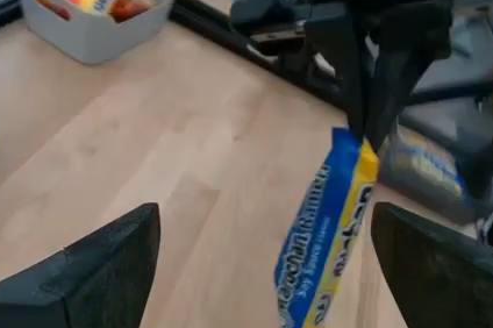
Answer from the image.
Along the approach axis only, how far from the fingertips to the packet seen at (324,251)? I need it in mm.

about 79 mm

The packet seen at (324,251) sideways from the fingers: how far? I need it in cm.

3.9 cm to the right

